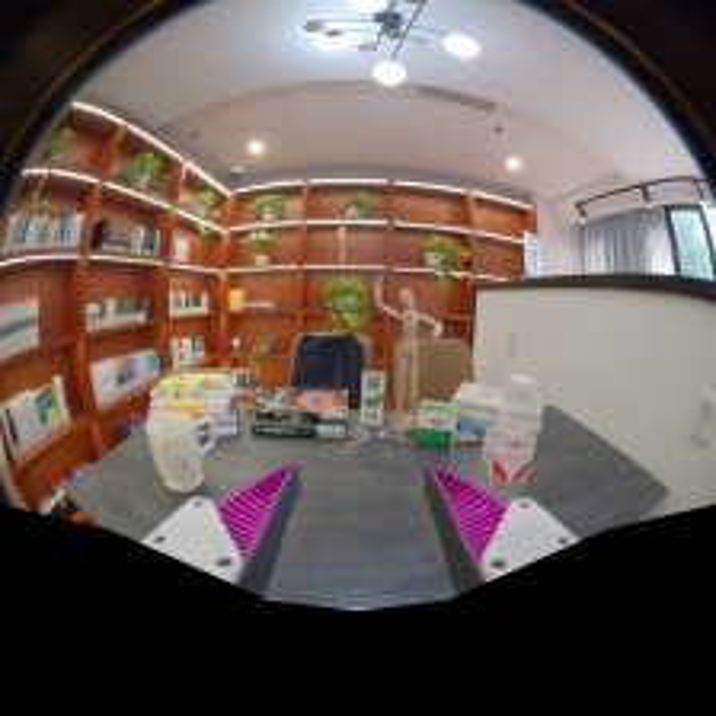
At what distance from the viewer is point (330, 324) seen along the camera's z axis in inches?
104.50

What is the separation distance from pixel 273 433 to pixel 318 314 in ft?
6.918

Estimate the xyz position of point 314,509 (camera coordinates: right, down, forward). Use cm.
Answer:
(-6.6, 22.9, 37.1)

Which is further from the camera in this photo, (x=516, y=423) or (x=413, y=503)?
(x=413, y=503)

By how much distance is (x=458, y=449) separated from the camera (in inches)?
21.79

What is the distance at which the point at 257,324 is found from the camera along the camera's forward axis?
269.7cm

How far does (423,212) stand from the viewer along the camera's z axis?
2422mm

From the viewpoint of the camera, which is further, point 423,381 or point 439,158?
point 439,158

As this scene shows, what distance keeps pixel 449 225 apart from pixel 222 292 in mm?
2243

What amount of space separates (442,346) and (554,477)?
91.0cm

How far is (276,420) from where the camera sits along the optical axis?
0.615 m

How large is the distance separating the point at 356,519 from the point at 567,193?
327.3 cm

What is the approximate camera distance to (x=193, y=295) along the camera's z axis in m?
2.116

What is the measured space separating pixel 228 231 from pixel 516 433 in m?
2.825

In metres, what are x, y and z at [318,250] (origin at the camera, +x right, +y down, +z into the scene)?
(-0.386, -1.000, 2.487)

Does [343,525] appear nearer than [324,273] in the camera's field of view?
Yes

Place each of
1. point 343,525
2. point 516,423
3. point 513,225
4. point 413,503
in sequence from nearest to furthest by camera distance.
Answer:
1. point 516,423
2. point 343,525
3. point 413,503
4. point 513,225

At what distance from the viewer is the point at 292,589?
0.219 m

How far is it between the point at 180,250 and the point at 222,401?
1.923 metres

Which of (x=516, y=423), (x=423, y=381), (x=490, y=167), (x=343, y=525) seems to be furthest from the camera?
(x=490, y=167)

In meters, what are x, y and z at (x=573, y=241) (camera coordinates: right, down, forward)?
(2.348, -1.266, 2.148)

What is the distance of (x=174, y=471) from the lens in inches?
13.16

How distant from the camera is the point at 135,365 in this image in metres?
1.382
